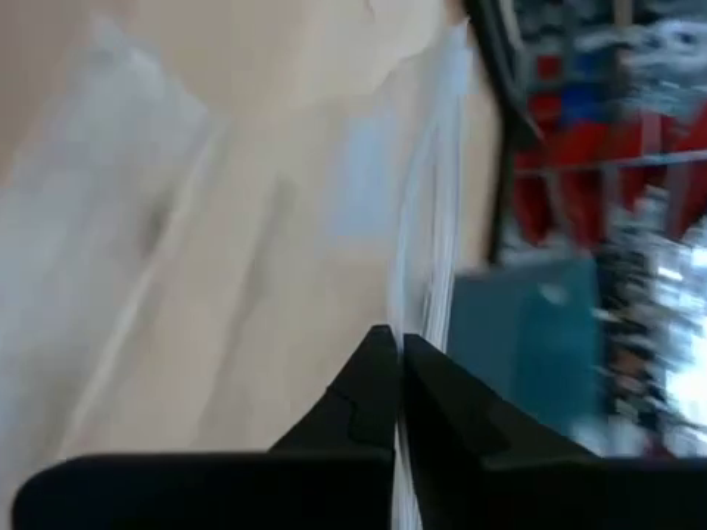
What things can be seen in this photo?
There are black gripper jaws, thin pale strands, a beige surface, a teal object, some red things and a blurry, cluttered background.
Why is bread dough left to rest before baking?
So that it can rise
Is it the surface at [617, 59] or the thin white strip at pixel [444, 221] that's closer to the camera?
the thin white strip at pixel [444, 221]
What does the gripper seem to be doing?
It seems to be gripping or handling a thin, pale strand.
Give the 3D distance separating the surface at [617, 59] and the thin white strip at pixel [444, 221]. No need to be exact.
319cm
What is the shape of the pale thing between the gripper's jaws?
Long and thin
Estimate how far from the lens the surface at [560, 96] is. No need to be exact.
306cm
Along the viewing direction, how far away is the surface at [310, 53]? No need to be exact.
25cm
